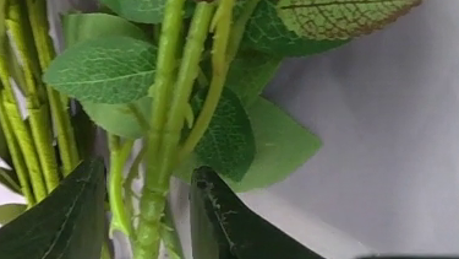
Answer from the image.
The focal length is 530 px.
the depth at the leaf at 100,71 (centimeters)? 13.2 centimeters
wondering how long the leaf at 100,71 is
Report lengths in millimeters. 28 millimeters
